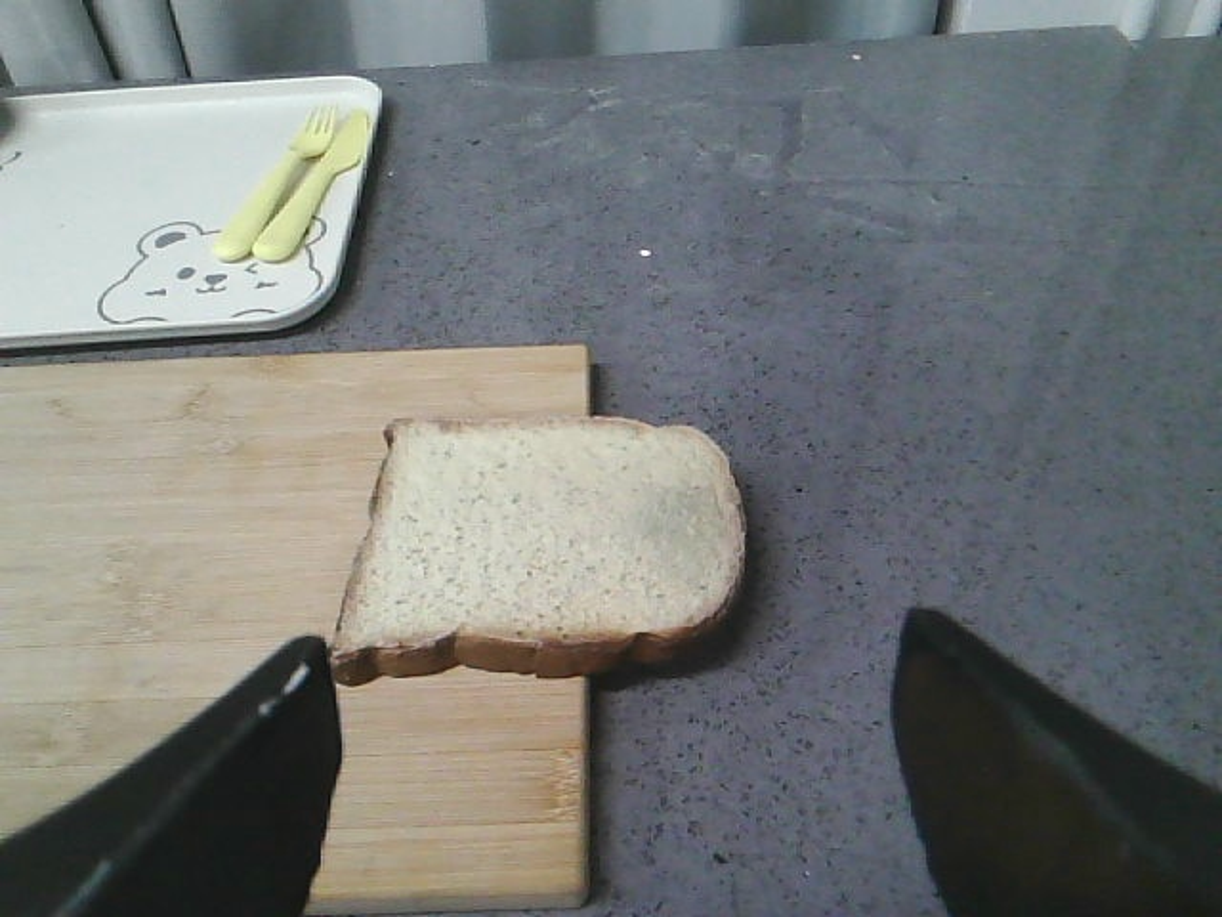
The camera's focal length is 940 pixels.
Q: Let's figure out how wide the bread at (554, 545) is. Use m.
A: 0.135 m.
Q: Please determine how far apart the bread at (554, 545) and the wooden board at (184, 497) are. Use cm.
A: 15.7 cm.
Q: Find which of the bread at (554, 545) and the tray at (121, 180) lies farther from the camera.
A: The tray.
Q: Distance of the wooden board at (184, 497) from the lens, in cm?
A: 37.7 cm.
